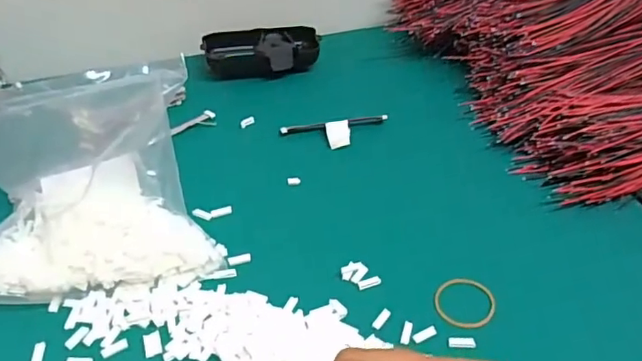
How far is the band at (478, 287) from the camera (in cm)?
32.3
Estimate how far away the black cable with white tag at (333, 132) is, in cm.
44.3
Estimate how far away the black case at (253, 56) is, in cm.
52.4
